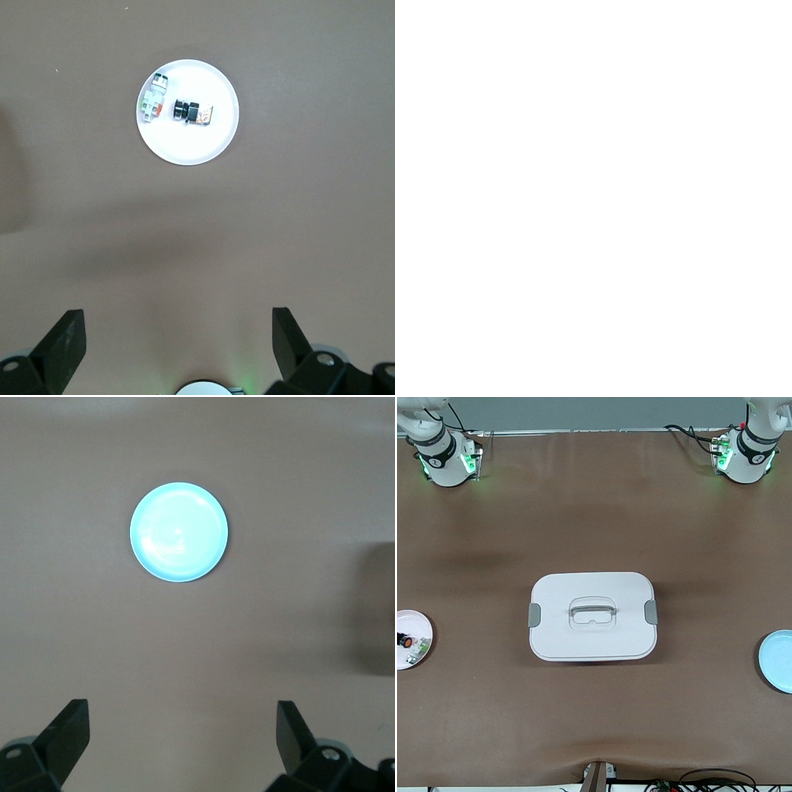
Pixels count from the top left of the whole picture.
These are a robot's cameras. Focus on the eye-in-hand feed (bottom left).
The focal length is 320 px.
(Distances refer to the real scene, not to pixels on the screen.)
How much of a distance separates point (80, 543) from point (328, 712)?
1.958 feet

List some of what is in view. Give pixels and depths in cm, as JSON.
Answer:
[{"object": "light blue plate", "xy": [179, 533], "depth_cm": 61.5}]

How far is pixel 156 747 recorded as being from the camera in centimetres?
65.4

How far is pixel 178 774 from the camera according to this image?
25.77 inches

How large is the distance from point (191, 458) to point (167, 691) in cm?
45.8

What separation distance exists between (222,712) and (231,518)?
385mm

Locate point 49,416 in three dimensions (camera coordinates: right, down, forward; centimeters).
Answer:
(-28.7, -34.7, 62.4)

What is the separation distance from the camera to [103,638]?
64.6 cm

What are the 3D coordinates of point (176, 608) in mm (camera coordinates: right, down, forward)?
(-41, 29, 631)

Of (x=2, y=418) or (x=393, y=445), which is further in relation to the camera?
(x=2, y=418)

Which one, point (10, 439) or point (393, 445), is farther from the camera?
point (10, 439)

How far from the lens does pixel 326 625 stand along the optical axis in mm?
611

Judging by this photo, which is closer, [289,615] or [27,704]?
[289,615]

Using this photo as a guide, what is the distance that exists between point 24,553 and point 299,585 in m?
0.549

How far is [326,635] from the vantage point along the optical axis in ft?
2.009

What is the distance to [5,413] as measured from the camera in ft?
2.066

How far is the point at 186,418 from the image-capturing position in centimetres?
60.5

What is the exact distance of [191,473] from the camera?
0.611m
